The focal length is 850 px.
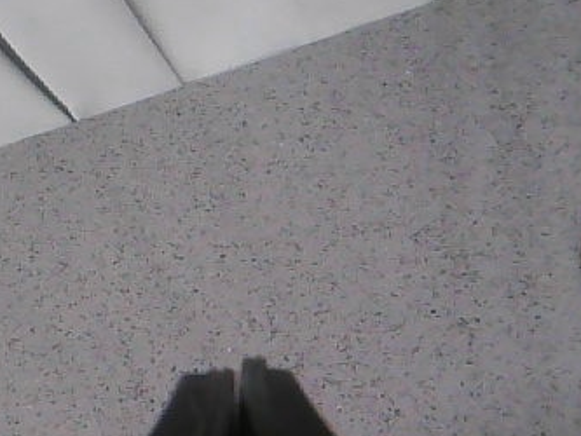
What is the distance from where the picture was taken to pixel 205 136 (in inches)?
23.96

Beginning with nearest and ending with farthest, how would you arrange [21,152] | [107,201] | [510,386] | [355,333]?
[510,386]
[355,333]
[107,201]
[21,152]

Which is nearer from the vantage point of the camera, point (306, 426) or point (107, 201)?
point (306, 426)

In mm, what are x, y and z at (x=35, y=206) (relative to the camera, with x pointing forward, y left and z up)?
(615, 186, 8)

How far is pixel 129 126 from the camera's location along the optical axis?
2.080 ft

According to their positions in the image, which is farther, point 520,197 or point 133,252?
point 133,252

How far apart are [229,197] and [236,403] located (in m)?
0.464

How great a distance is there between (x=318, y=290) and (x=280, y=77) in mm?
180

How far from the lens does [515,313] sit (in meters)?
0.475

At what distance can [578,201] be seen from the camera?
50.2cm

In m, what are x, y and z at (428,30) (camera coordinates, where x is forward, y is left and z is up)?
(0.605, -0.095, 0.130)

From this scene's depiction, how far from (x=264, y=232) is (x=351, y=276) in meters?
0.068

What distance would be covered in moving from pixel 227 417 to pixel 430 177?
446mm

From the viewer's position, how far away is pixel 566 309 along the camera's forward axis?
0.469 meters

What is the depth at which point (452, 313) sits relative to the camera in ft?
1.590

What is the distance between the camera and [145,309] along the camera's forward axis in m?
0.541

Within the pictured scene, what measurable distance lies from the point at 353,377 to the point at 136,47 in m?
0.282

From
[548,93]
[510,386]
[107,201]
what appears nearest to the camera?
[510,386]

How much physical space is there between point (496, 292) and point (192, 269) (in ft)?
0.618

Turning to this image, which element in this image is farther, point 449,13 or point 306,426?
point 449,13

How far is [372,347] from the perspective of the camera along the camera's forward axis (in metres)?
0.486

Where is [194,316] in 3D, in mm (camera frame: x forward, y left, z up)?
(529, 60, -61)

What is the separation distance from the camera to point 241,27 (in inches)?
24.20
